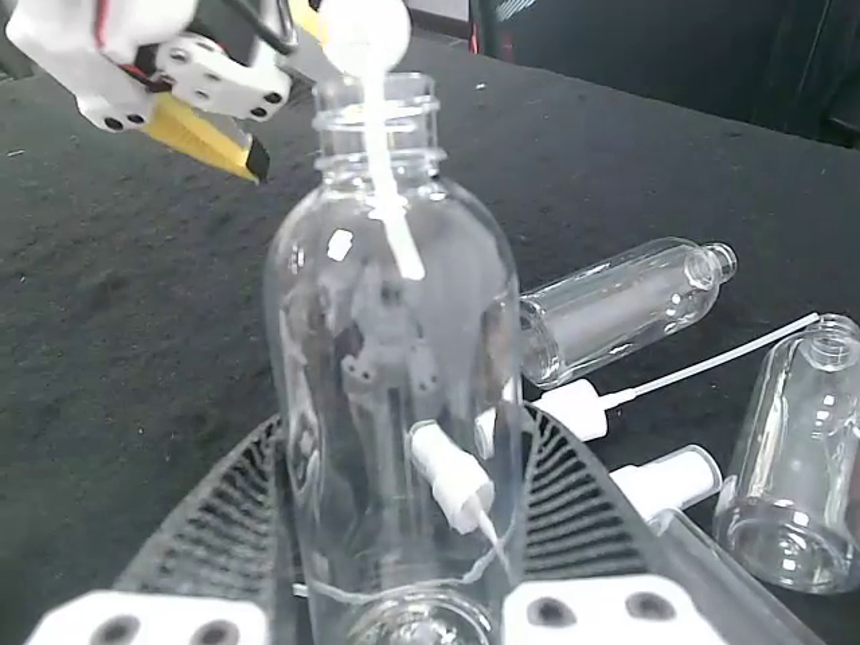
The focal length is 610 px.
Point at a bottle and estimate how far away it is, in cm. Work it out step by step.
Pixel: (598, 315)
Edges: (606, 259), (642, 346)
Apparent size = sqrt((642 - 606)**2 + (346 - 259)**2) = 94 px
Actual size ~ 4.1 cm
Distance = focal length * actual size / apparent size = 610 * 4.1 / 94 = 26.6 cm
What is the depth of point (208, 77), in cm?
20.7
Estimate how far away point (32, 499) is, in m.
0.239
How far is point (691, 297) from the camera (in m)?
0.271
